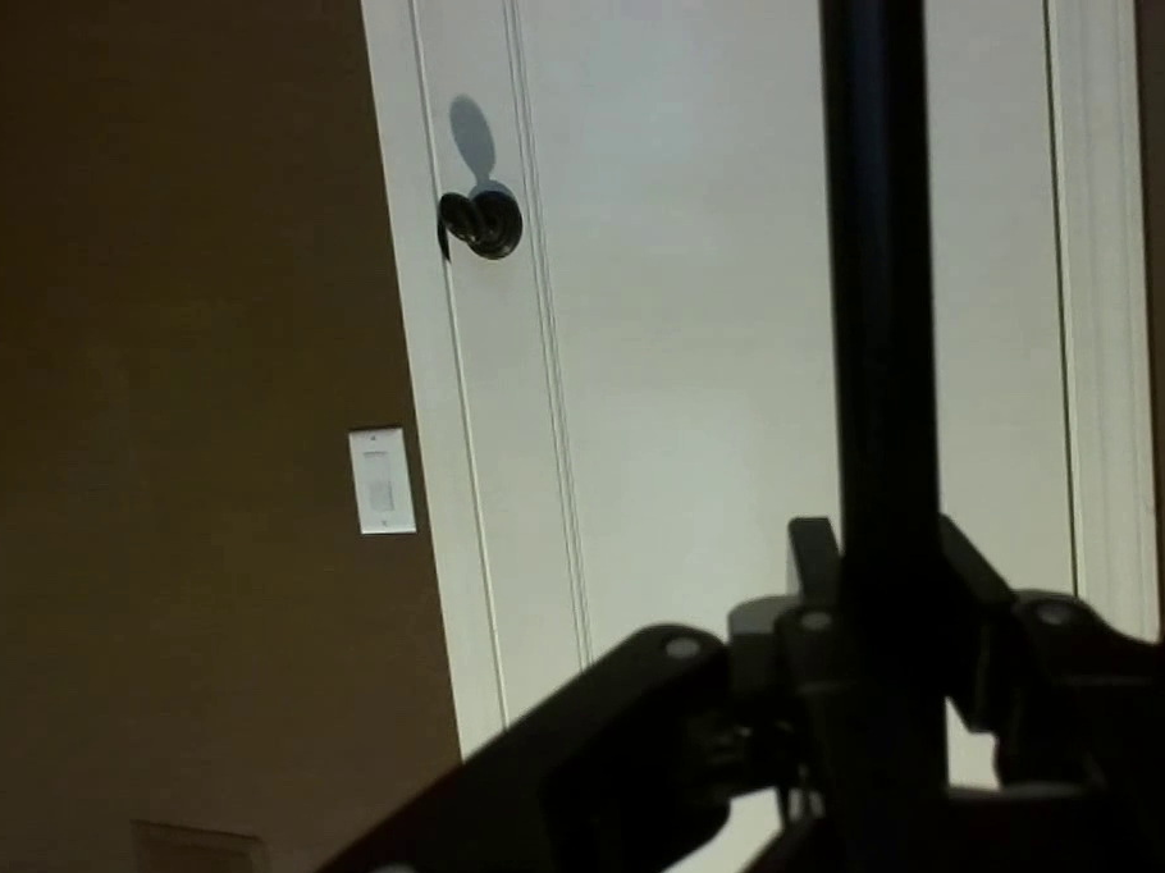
<question>Camera distance of the dark handle at (483, 222)? Roughly is fine. Answer in a sentence.</question>
<answer>From the look of it, the dark handle at (483, 222) is 37 inches from the camera.</answer>
<question>open gripper how much for the dark handle at (483, 222)? Roughly is fine. Answer in a sentence.</question>
<answer>The real-world width of the dark handle at (483, 222) is close to 3 inches.</answer>
